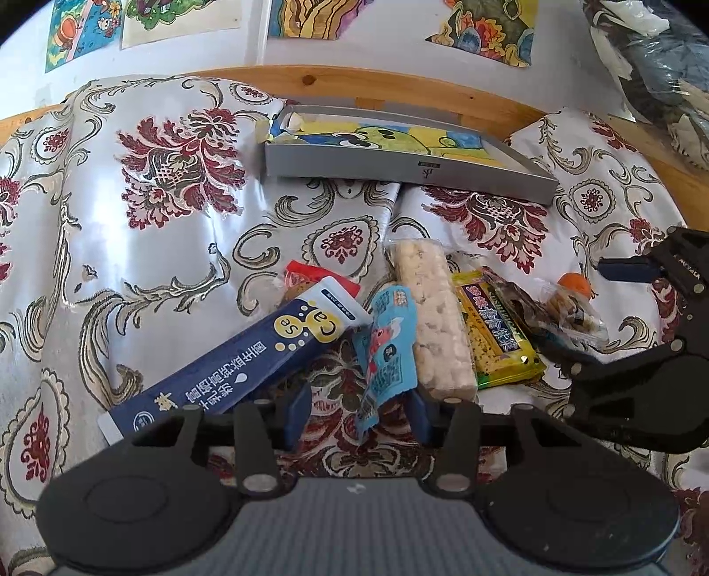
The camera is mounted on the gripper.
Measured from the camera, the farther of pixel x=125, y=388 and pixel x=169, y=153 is pixel x=169, y=153.
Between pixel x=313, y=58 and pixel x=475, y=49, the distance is 32.3 cm.
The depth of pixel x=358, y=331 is 21.1 cm.
